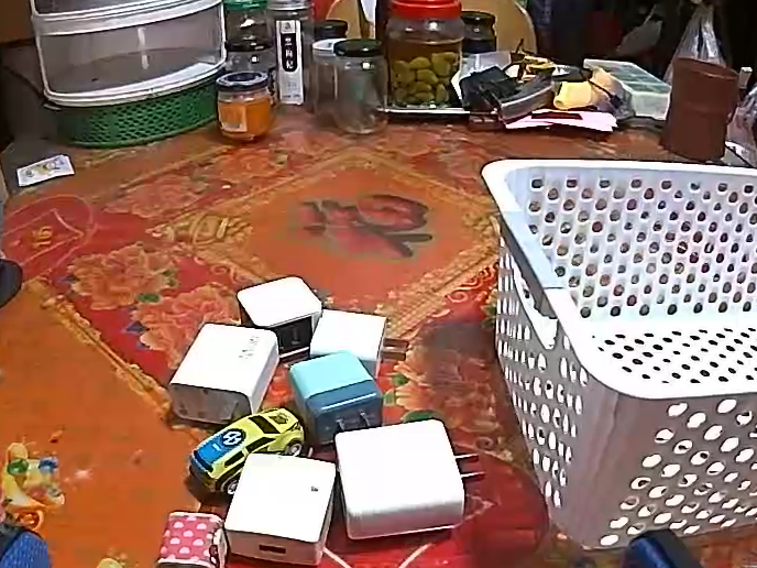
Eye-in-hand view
Q: If someone meant to list the white charger at (401, 478) and the yellow toy car from right to left but mistakenly went left to right, which would they name first, the yellow toy car or the white charger at (401, 478)?
A: the yellow toy car
Q: When passing the yellow toy car over to the white charger at (401, 478), does the object travel rightward in the photo?
A: yes
Q: Turn the image upside down: which of the white charger at (401, 478) or the teal charger at (333, 389) would now appear lower?
A: the teal charger
Q: Which side, right or left, should the arm veer to deliberately nudge the white perforated basket at (719, 349)?
A: right
Q: Which has less clearance from the photo's bottom edge, the teal charger at (333, 389) or the white charger at (401, 478)?
A: the white charger
